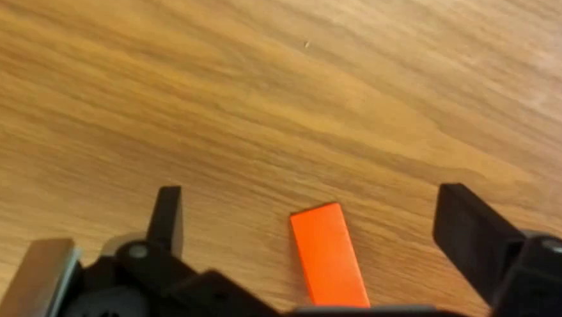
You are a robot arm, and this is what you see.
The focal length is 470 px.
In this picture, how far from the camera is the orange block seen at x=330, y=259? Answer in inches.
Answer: Looks like 11.3 inches.
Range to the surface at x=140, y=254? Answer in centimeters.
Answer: The camera is 11.0 centimeters from the surface at x=140, y=254.
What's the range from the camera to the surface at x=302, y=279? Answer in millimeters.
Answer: 296 millimeters or so.
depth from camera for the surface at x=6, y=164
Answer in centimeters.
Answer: I'd estimate 23.8 centimeters.
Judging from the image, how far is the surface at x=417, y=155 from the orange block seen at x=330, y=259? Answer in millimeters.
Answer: It's about 80 millimeters.
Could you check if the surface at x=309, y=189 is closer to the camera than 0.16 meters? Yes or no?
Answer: No
